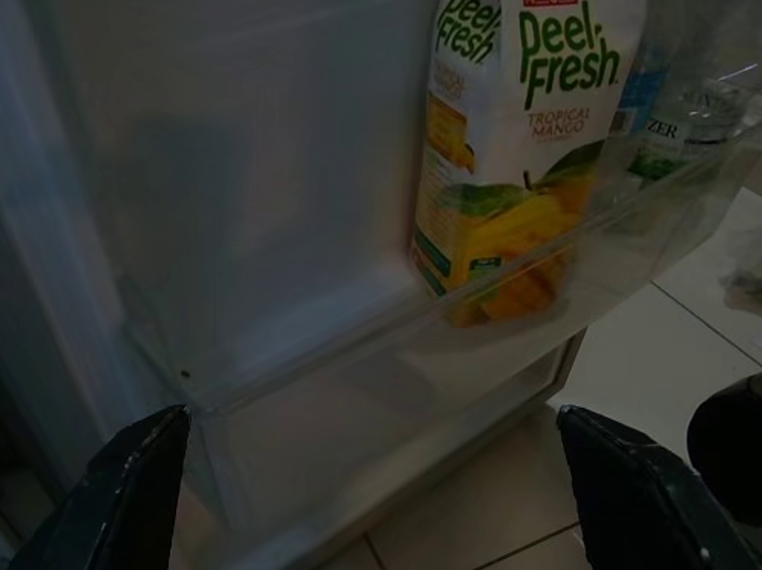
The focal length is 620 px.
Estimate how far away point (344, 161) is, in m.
0.306
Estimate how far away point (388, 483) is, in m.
0.644
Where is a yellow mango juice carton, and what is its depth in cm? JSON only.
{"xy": [514, 153], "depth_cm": 28.0}
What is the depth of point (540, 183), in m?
0.297
